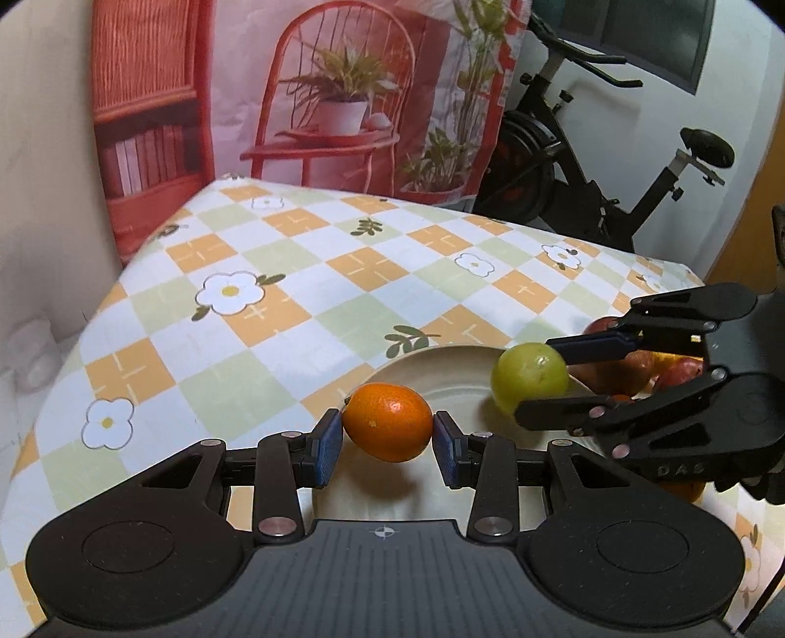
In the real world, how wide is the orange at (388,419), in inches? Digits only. 1.5
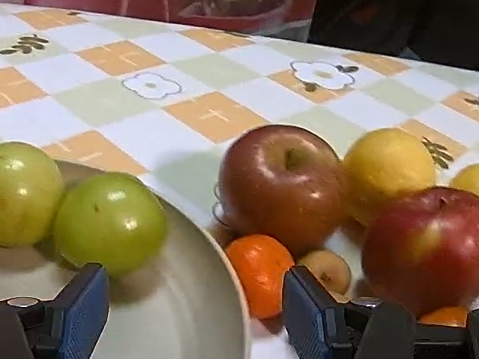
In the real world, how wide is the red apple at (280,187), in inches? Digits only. 2.5
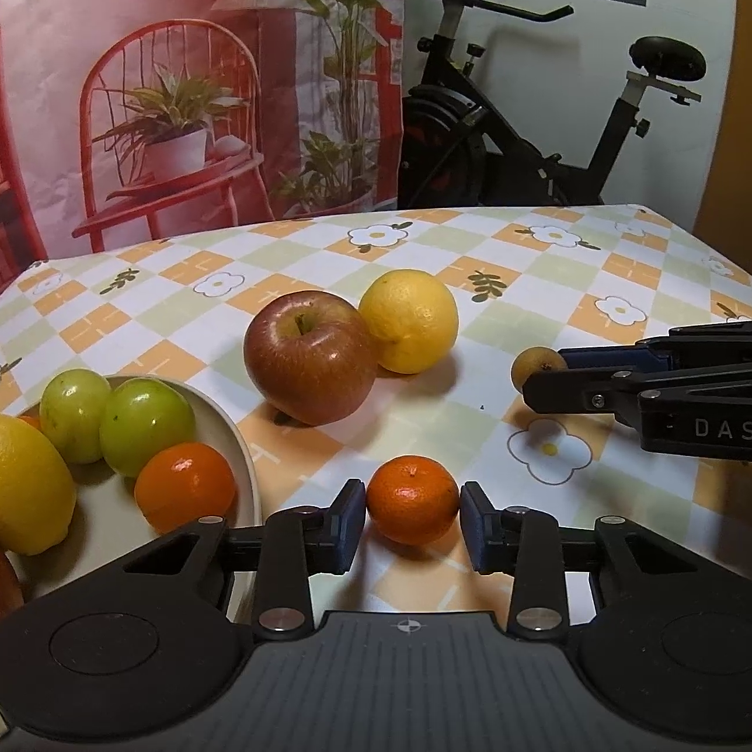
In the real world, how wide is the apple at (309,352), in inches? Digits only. 2.2
